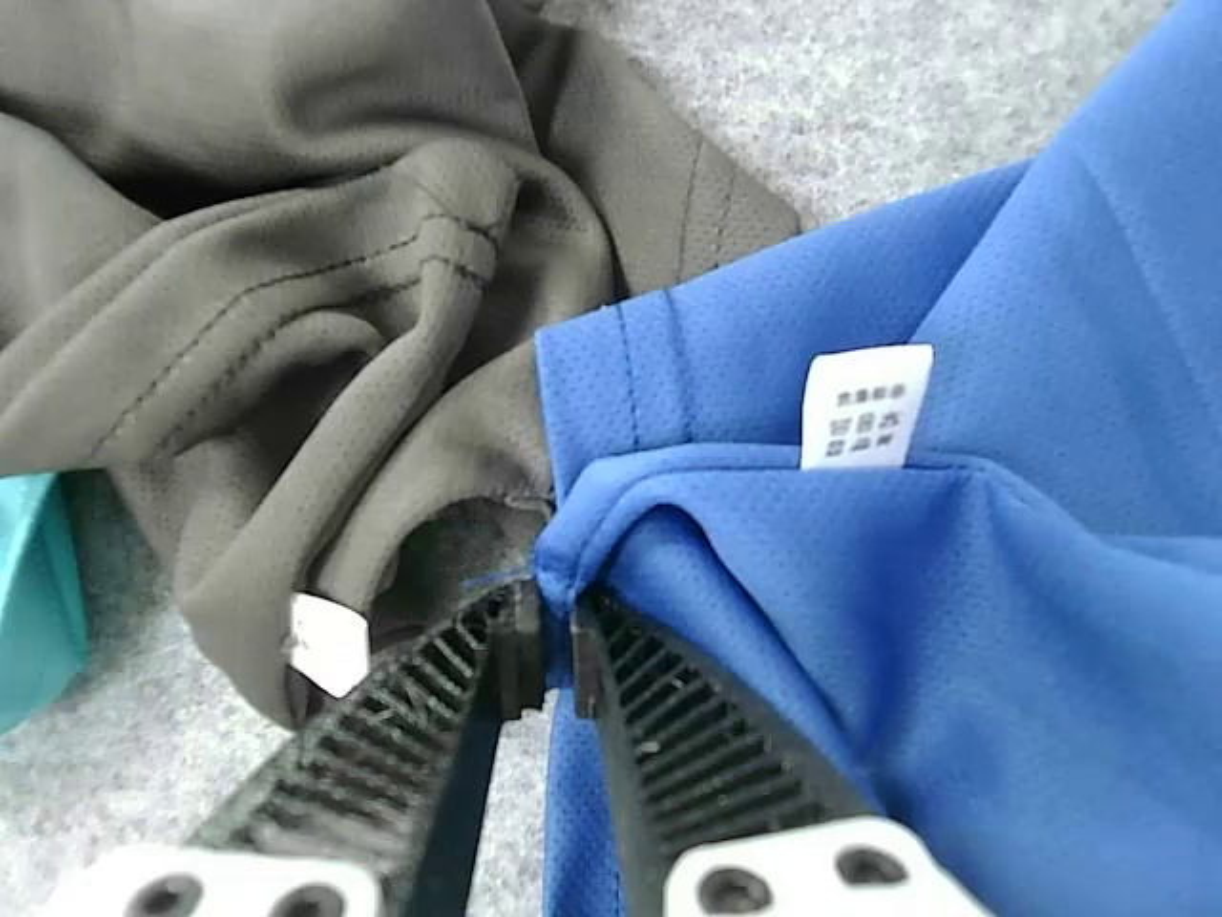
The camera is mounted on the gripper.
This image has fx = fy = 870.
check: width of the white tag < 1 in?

yes

